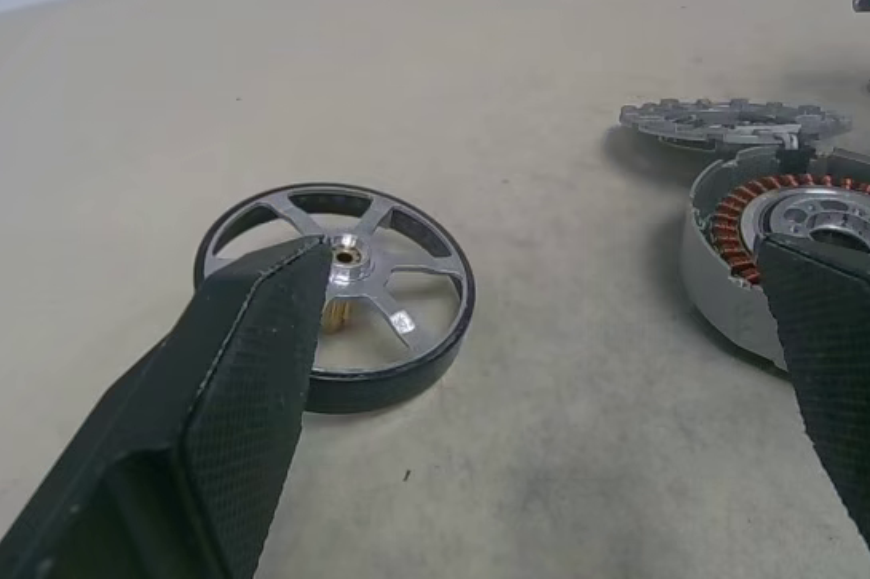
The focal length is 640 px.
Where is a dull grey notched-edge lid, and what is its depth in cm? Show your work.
Location: (736, 129)
Endpoints: (623, 125), (851, 125)
Apparent size = 851 - 623 = 228 px
Real size ~ 9.7 cm
Depth = focal length * real size / apparent size = 640 * 9.7 / 228 = 27.2 cm
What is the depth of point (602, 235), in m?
0.25
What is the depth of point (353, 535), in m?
0.15
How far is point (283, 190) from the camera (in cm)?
21.7
